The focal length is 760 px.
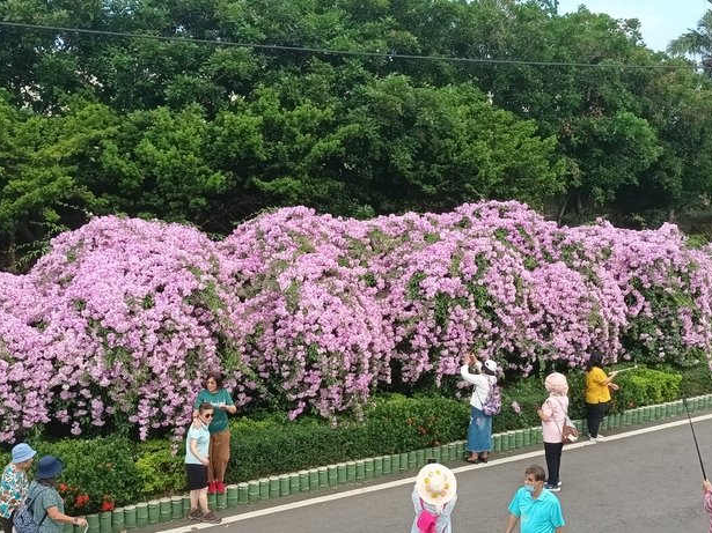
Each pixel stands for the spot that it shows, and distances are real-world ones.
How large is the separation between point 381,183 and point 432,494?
1201 cm

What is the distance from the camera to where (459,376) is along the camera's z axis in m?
10.7

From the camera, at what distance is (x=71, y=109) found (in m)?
14.3

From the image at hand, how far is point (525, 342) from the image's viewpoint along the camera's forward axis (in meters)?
11.2

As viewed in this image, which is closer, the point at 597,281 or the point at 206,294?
the point at 206,294

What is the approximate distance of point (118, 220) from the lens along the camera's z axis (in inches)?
411

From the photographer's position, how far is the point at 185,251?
369 inches

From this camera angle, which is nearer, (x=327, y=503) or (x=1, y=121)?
(x=327, y=503)

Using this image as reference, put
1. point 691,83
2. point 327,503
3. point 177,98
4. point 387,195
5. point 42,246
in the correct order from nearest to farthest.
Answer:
point 327,503 → point 42,246 → point 177,98 → point 387,195 → point 691,83

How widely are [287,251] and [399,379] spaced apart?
2.59m

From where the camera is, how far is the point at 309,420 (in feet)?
30.9

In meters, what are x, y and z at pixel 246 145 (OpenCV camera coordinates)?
(-2.01, -2.22, 13.89)

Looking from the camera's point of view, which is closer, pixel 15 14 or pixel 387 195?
pixel 15 14

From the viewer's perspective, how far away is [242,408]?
9.68 meters

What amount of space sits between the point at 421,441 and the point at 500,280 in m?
2.65

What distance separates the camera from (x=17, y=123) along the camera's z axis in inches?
515

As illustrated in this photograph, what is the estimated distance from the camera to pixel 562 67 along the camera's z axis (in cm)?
2023

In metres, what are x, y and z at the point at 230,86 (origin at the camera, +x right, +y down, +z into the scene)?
(-2.59, -3.74, 15.79)

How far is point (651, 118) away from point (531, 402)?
1469 centimetres

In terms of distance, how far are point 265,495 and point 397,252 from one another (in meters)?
4.11

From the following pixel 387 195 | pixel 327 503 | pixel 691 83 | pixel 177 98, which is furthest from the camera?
pixel 691 83

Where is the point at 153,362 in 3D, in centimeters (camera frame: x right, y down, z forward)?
(-220, 104, 825)

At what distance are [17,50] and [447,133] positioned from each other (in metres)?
8.81
